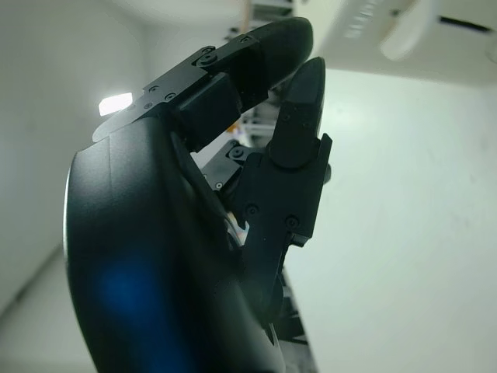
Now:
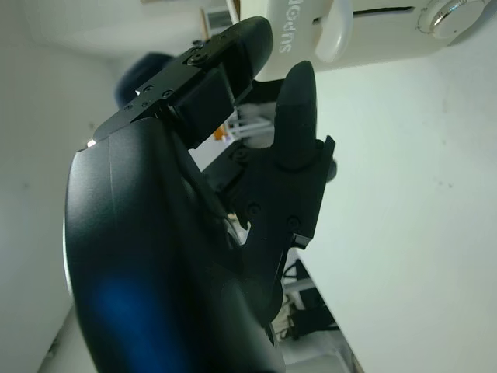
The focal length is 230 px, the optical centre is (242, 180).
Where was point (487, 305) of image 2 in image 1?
[473, 352]
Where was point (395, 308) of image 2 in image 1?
[373, 335]
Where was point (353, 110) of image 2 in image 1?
[385, 129]
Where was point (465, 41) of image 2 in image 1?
out of view
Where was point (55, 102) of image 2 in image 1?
[82, 52]
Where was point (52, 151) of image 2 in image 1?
[67, 99]
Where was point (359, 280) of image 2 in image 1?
[343, 300]
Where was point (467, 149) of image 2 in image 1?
out of view
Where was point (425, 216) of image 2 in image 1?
[434, 250]
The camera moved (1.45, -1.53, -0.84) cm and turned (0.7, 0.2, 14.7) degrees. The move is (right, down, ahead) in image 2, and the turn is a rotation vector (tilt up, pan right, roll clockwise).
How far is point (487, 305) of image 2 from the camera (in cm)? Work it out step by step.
Match in image 1: (473, 352)
Lens distortion: too large to triangulate
Depth ≈ 19.7 cm
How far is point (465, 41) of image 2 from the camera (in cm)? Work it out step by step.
Match in image 1: out of view, so can't triangulate
Depth ≈ 17.2 cm
